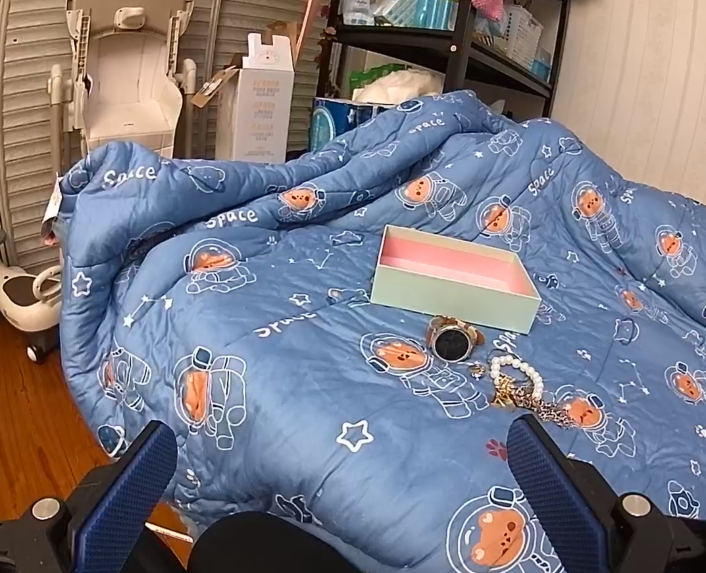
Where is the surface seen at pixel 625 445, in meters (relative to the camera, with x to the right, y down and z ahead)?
(0.262, 0.148, 0.313)

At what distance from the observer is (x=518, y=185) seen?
2.176 feet

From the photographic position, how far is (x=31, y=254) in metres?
1.25

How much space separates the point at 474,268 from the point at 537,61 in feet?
3.96

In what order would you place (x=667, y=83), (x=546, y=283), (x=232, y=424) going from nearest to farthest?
(x=232, y=424)
(x=546, y=283)
(x=667, y=83)

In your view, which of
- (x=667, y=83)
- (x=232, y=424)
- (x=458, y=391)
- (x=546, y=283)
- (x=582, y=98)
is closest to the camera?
(x=232, y=424)

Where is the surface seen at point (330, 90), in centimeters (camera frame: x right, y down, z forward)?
(-7.0, -62.6, 121.8)

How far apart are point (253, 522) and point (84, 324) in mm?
295

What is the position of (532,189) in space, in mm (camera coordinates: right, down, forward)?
(314, -171, 667)

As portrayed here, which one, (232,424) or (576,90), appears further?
(576,90)

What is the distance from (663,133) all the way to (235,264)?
1.55 metres

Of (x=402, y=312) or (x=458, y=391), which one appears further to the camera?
(x=402, y=312)

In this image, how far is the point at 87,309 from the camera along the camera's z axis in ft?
1.31

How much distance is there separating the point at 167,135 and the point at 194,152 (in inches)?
7.57

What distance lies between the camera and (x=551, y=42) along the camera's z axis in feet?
4.33

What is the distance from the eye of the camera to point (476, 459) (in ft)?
0.90

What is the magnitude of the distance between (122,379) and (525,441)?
400mm

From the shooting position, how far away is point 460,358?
1.330 feet

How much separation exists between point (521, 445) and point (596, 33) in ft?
5.79

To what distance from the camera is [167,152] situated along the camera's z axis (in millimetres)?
1287

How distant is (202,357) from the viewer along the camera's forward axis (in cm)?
35.2

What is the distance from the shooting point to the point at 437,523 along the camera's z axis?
231 mm

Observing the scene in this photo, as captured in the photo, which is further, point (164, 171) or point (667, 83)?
point (667, 83)
